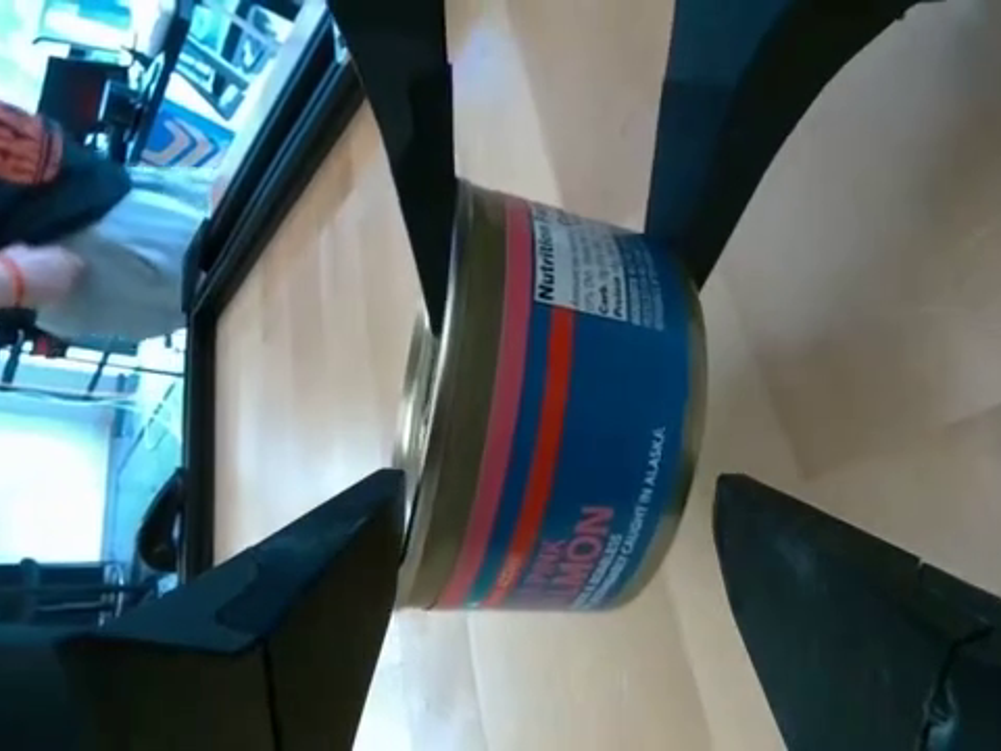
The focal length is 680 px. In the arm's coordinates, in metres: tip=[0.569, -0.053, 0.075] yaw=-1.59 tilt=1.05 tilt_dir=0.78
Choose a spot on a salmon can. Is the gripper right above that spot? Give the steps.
Salmon can: pixel (553, 384)
Spot straight below the gripper: (564, 500)
Offset right in the image ~ 0.011 m
Offset up in the image ~ 0.015 m
Image right, in the arm's axes = (cos(yaw), sin(yaw)) = (cos(-1.59), sin(-1.59)) = (-0.019, -1.000)
Image up, in the arm's axes = (-sin(yaw), cos(yaw)) = (1.000, -0.019)
Move = offset right * image right + offset up * image up = 0.011 * (-0.019, -1.000) + 0.015 * (1.000, -0.019) = (0.015, -0.011) m
New position = tip + move = (0.569, -0.053) + (0.015, -0.011) = (0.584, -0.064) m
Length of the move = sqrt(0.015**2 + (-0.011)**2) = 0.019 m
Lined up (within 0.02 m)? 0.019 < 0.02, so yes
